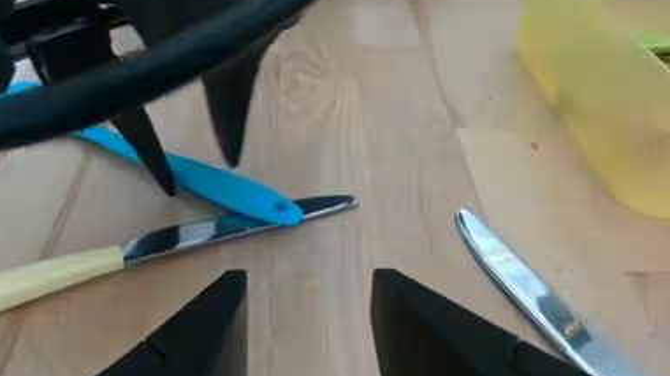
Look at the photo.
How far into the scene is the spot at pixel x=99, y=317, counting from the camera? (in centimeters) 20.3 centimeters
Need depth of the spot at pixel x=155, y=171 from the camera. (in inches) 9.4 inches
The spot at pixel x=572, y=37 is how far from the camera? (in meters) 0.302 meters
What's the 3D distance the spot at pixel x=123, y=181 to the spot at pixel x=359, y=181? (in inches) 4.4 inches
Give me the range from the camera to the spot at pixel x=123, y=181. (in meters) 0.261 meters
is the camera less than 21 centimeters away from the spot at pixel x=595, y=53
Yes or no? No
